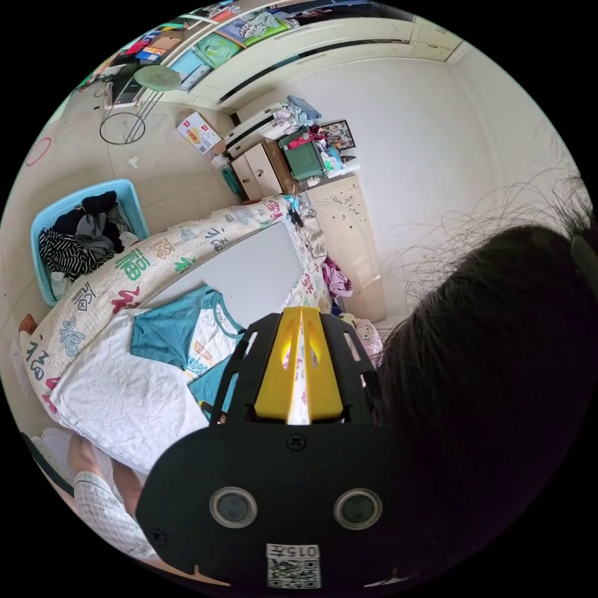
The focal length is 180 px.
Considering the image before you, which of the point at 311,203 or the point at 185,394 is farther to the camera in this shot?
the point at 311,203

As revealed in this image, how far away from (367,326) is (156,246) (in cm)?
166.6

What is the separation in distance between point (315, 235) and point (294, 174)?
1.976 ft

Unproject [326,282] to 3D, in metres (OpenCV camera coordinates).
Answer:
(0.274, -0.237, 1.819)

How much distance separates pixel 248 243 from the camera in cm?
81.4

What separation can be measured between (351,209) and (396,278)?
1010mm

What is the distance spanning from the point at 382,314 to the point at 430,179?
180.8 cm

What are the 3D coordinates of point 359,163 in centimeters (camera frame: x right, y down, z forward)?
(57.9, -138.8, 132.1)

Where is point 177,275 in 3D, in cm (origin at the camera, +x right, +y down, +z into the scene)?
(-40.7, -9.7, 48.9)

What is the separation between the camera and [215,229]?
65.5 cm

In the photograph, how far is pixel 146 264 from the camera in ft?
1.271

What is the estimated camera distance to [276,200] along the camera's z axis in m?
1.146

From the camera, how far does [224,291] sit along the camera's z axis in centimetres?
65.2

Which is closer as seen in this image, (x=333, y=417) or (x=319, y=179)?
(x=333, y=417)

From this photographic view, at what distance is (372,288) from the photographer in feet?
6.954

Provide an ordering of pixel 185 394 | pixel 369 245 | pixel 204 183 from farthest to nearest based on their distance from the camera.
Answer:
pixel 369 245
pixel 204 183
pixel 185 394

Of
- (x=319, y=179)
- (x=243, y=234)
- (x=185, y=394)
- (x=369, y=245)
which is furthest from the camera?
(x=369, y=245)

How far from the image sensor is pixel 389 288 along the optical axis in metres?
2.101

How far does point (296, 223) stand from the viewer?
4.438ft

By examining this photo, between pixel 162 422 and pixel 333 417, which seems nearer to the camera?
pixel 333 417

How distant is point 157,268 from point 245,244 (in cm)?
43.9

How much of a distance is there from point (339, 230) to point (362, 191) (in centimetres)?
48.6

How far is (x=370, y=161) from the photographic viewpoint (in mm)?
1277
